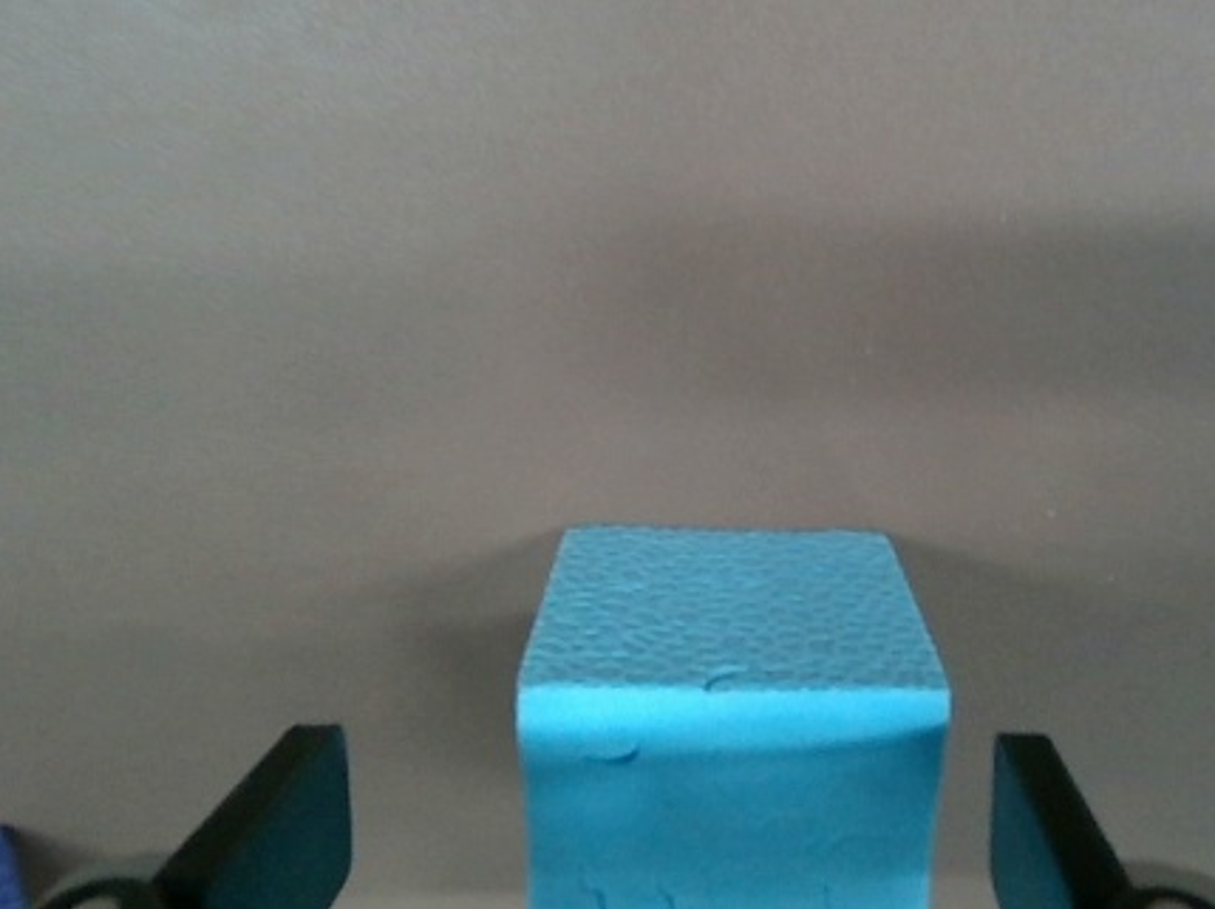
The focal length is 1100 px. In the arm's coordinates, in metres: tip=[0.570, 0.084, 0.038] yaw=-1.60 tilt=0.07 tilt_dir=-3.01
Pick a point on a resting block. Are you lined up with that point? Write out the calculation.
Resting block: pixel (729, 692)
Spot straight below the gripper: (679, 757)
Error right in the picture ≈ 0.008 m
Error up in the picture ≈ 0.016 m
Picture right, in the arm's axes = (cos(yaw), sin(yaw)) = (cos(-1.60), sin(-1.60)) = (-0.029, -1.000)
Picture up, in the arm's axes = (-sin(yaw), cos(yaw)) = (1.000, -0.029)
Move = error right * picture right + error up * picture up = 0.008 * (-0.029, -1.000) + 0.016 * (1.000, -0.029) = (0.016, -0.008) m
Target = tip + move = (0.570, 0.084) + (0.016, -0.008) = (0.586, 0.076) m
Length of the move = sqrt(0.016^2 + (-0.008)^2) = 0.018 m
Lined up (within 0.02 m)? 0.018 < 0.02, so yes
